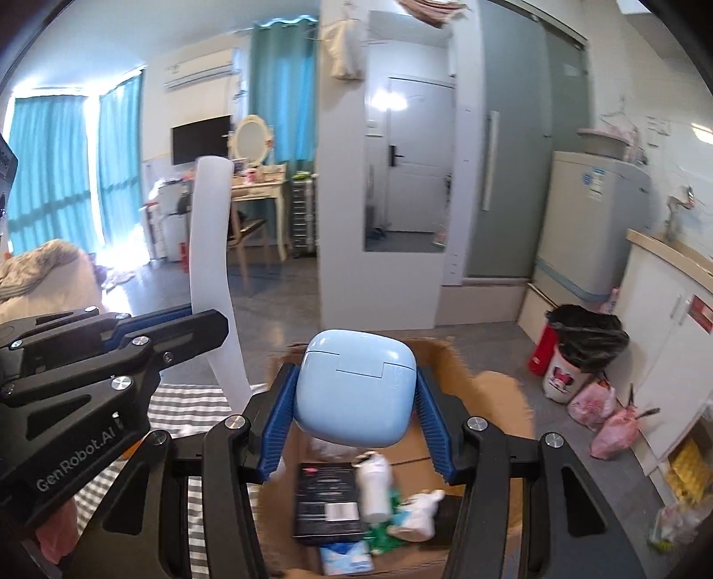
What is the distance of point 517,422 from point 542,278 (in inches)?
53.48

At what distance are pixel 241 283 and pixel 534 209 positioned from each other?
1.988 meters

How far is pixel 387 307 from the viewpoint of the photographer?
4.569ft

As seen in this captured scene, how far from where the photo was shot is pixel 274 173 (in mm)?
2215

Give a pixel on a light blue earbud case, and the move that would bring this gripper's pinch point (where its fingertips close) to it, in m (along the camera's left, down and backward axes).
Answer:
(357, 392), offset (0.001, -0.003, 0.035)

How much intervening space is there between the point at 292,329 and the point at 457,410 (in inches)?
56.43

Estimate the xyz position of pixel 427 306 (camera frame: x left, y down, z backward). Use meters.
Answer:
(-0.371, 0.039, -1.404)

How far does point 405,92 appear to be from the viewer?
2.056 m

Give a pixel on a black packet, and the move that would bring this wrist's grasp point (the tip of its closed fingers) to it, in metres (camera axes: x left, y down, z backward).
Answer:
(328, 499), offset (0.035, 0.202, -0.133)

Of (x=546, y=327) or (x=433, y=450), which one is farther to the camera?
(x=546, y=327)

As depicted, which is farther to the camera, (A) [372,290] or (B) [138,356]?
(A) [372,290]

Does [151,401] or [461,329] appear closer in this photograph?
[151,401]

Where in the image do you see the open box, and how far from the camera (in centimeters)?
(499,392), 26.8 centimeters

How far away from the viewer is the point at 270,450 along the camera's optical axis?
0.229 feet

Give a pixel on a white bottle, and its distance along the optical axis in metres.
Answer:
(374, 483), 0.283 metres

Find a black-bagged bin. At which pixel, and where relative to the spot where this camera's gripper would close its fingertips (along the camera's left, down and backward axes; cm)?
(579, 352), offset (-86.3, 17.0, -65.8)

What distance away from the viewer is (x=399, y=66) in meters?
1.944

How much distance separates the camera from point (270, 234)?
2394 millimetres

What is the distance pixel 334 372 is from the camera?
0.098m

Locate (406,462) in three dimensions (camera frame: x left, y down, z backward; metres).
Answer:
(-0.073, 0.240, -0.346)

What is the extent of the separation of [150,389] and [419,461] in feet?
1.260

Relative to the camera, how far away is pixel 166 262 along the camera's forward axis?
237.7 cm
